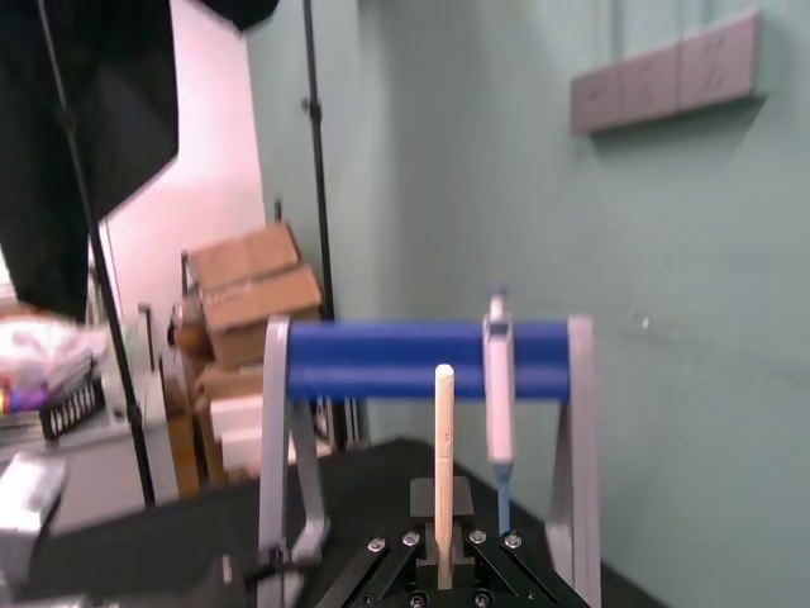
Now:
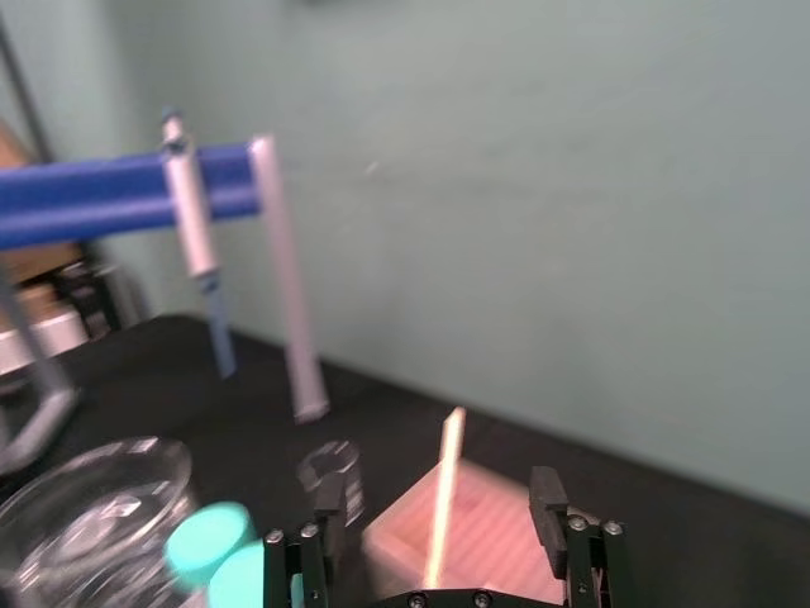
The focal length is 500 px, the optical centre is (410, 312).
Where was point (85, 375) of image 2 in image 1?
[335, 496]
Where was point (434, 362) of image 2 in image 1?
[690, 559]
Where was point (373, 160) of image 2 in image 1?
[649, 317]
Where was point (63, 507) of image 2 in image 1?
out of view
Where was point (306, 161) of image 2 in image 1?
[565, 303]
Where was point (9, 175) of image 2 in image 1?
[344, 332]
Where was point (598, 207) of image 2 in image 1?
out of view
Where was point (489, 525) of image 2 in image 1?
out of view
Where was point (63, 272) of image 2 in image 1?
hidden
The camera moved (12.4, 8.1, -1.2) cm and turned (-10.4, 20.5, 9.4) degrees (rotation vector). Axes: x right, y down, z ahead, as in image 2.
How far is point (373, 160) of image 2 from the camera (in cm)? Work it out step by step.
Same point in image 1: (649, 317)
Lens distortion: small
Corrected for the turn = (649, 317) rotated by (10.4, -20.5, -9.4) degrees = (448, 206)
Parallax in x = 448 − 373 = 75 px
Pixels from centre = 448 − 410 = 38 px
Depth = (focal length × move right − pixels from centre × move ahead) ÷ parallax = (500 × 12.4 − 38 × (-1.2)) ÷ 75 = (6200 − (-45.6)) ÷ 75 = 6245.6 ÷ 75 = 83.3 cm
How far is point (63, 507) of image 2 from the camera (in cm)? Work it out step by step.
Same point in image 1: out of view, so can't triangulate
Depth ≈ 27.9 cm
